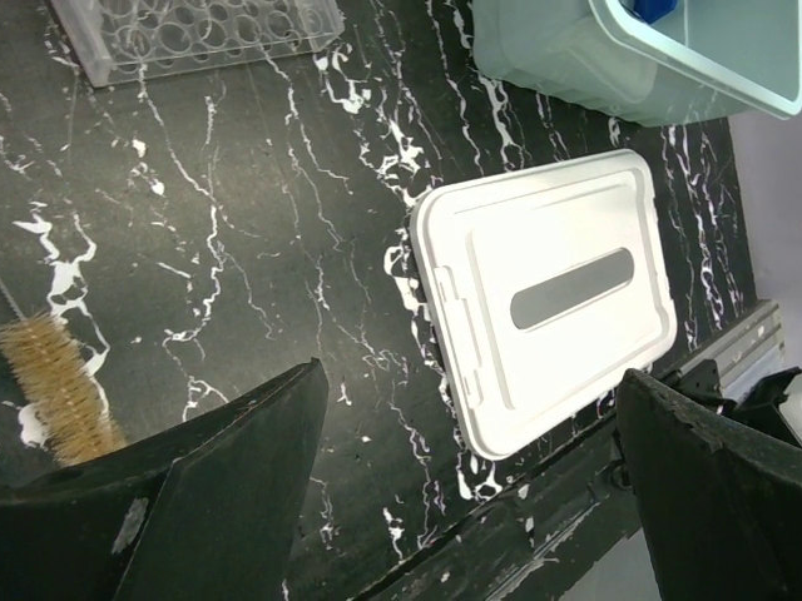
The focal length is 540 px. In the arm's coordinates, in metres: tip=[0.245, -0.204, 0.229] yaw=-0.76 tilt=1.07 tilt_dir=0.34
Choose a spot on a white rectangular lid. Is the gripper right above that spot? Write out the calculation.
White rectangular lid: at (534, 238)
Where the gripper would land: (235, 341)
Error right in the image ≈ 0.229 m
Error up in the image ≈ 0.078 m
Image right, in the arm's axes = (cos(yaw), sin(yaw)) = (cos(-0.76), sin(-0.76)) = (0.725, -0.689)
Image up, in the arm's axes = (-sin(yaw), cos(yaw)) = (0.689, 0.725)
Move = error right × image right + error up × image up = 0.229 × (0.725, -0.689) + 0.078 × (0.689, 0.725) = (0.220, -0.101) m
New position = tip + move = (0.245, -0.204) + (0.220, -0.101) = (0.465, -0.305) m
Length of the move = √(0.220² + (-0.101)²) = 0.242 m
Lined up (within 0.02 m)? 0.242 ≥ 0.02, so no
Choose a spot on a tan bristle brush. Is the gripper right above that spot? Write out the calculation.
Tan bristle brush: at (40, 349)
Where the gripper would land: (235, 341)
Error right in the image ≈ -0.091 m
Error up in the image ≈ -0.001 m
Image right, in the arm's axes = (cos(yaw), sin(yaw)) = (cos(-0.76), sin(-0.76)) = (0.725, -0.689)
Image up, in the arm's axes = (-sin(yaw), cos(yaw)) = (0.689, 0.725)
Move = error right × image right + error up × image up = -0.091 × (0.725, -0.689) + (-0.001) × (0.689, 0.725) = (-0.067, 0.062) m
New position = tip + move = (0.245, -0.204) + (-0.067, 0.062) = (0.178, -0.142) m
Length of the move = √((-0.067)² + 0.062²) = 0.091 m
Lined up (within 0.02 m)? 0.091 ≥ 0.02, so no
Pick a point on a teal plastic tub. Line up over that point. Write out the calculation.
Teal plastic tub: at (704, 65)
Where the gripper would land: (235, 341)
Error right in the image ≈ 0.259 m
Error up in the image ≈ 0.186 m
Image right, in the arm's axes = (cos(yaw), sin(yaw)) = (cos(-0.76), sin(-0.76)) = (0.725, -0.689)
Image up, in the arm's axes = (-sin(yaw), cos(yaw)) = (0.689, 0.725)
Move = error right × image right + error up × image up = 0.259 × (0.725, -0.689) + 0.186 × (0.689, 0.725) = (0.316, -0.044) m
New position = tip + move = (0.245, -0.204) + (0.316, -0.044) = (0.561, -0.248) m
Length of the move = √(0.316² + (-0.044)²) = 0.319 m
Lined up before moving (within 0.02 m)? 0.319 ≥ 0.02, so no
